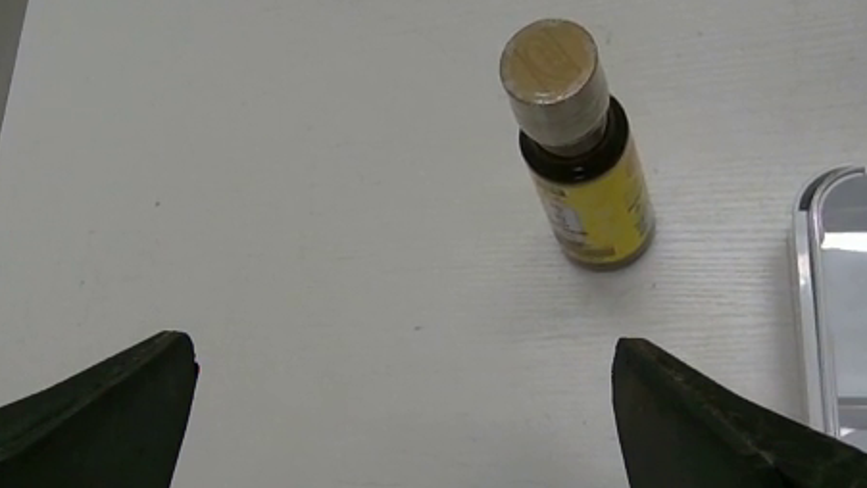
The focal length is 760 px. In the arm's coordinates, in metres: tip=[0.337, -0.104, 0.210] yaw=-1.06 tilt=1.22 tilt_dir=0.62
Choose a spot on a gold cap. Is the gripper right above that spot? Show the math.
Gold cap: at (552, 79)
Going straight down, the gripper lands at: (545, 444)
Offset right in the picture ≈ 0.029 m
Offset up in the picture ≈ 0.084 m
Picture right, in the arm's axes = (cos(yaw), sin(yaw)) = (cos(-1.06), sin(-1.06)) = (0.489, -0.872)
Picture up, in the arm's axes = (-sin(yaw), cos(yaw)) = (0.872, 0.489)
Move = offset right × picture right + offset up × picture up = 0.029 × (0.489, -0.872) + 0.084 × (0.872, 0.489) = (0.087, 0.016) m
New position = tip + move = (0.337, -0.104) + (0.087, 0.016) = (0.424, -0.088) m
Distance to move = √(0.087² + 0.016²) = 0.088 m
Lined up (within 0.02 m)? 0.088 ≥ 0.02, so no
